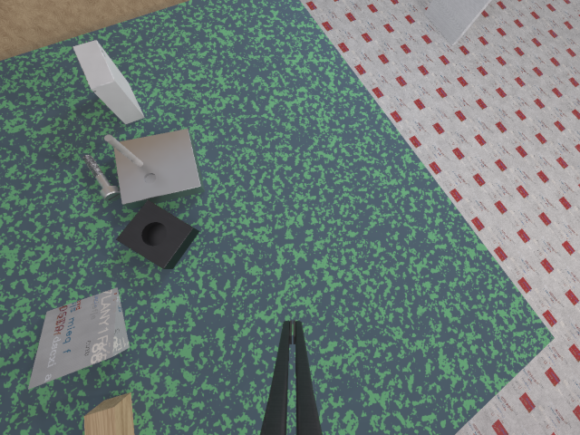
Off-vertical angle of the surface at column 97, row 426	90°
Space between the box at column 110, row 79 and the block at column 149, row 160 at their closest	4.5 cm
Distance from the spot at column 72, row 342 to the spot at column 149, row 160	24.5 cm
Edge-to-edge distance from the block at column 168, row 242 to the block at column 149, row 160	0.5 cm
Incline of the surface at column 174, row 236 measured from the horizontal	0°
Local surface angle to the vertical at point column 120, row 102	0°
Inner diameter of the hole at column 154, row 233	3.2 cm
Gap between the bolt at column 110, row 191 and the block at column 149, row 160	0.5 cm
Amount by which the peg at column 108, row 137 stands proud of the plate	6.6 cm
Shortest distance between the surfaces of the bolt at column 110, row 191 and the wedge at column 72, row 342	12.1 cm
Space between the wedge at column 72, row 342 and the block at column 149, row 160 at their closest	11.0 cm
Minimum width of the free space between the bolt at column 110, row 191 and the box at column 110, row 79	7.0 cm
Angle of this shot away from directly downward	14°
